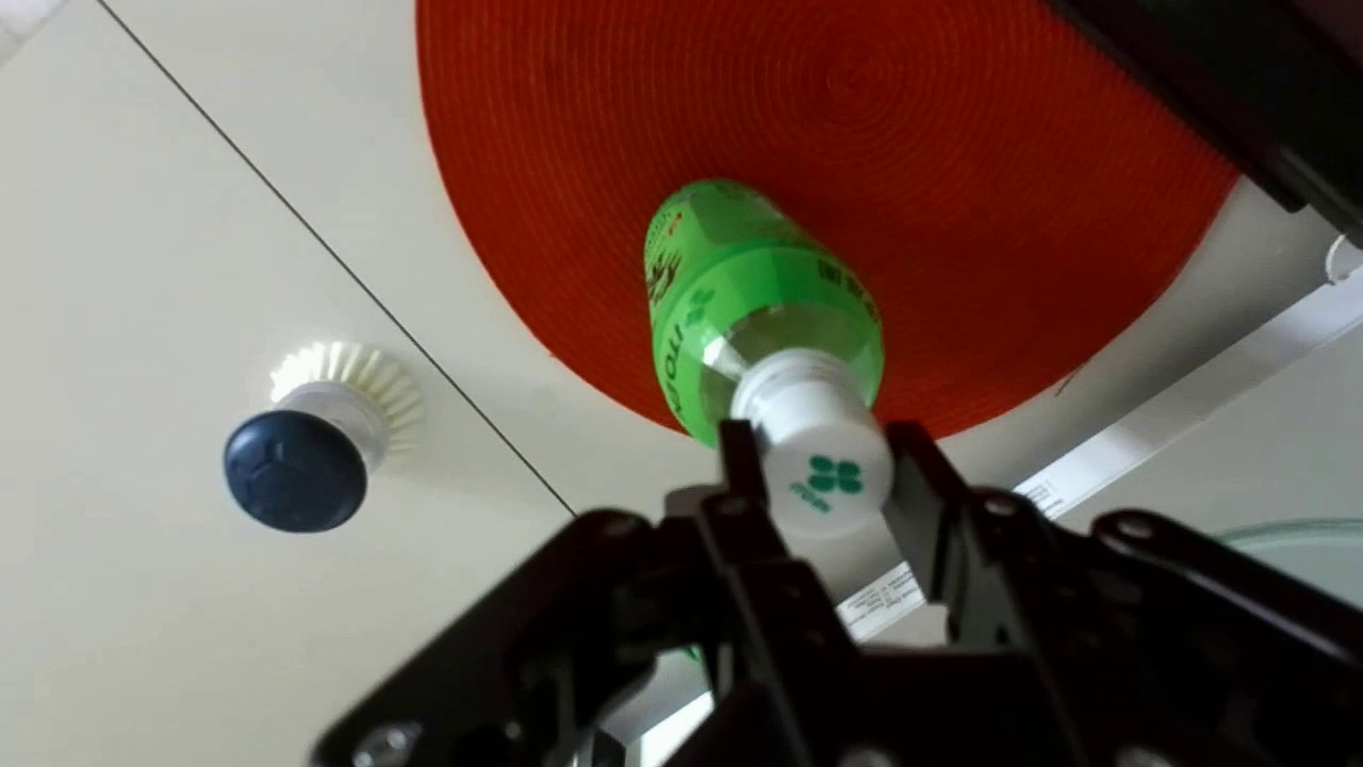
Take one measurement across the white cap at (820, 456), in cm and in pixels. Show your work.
Real size ≈ 4.5 cm
Endpoints: (777, 353), (851, 531)
Apparent size = √((851 − 777)² + (531 − 353)²) = 193 px
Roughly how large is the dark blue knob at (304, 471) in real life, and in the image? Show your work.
Real size ≈ 5.5 cm
Endpoints: (225, 471), (365, 471)
Apparent size = 365 − 225 = 140 px
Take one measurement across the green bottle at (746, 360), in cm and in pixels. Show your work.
Real size ≈ 6.3 cm
Endpoints: (657, 370), (883, 346)
Apparent size = √((883 − 657)² + (370 − 346)²) = 227 px
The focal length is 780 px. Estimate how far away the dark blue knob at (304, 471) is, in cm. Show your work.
Depth = focal length × real size ÷ apparent size = 780 × 5.5 ÷ 140 = 30.6 cm
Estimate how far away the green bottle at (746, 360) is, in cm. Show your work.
Depth = focal length × real size ÷ apparent size = 780 × 6.3 ÷ 227 = 21.6 cm
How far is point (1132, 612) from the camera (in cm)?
11.7
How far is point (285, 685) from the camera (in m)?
0.462
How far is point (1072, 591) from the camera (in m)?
0.098
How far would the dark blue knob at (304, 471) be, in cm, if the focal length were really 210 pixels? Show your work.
Depth = focal length × real size ÷ apparent size = 210 × 5.5 ÷ 140 = 8.2 cm
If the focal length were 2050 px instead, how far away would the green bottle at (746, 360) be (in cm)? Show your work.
Depth = focal length × real size ÷ apparent size = 2050 × 6.3 ÷ 227 = 56.9 cm
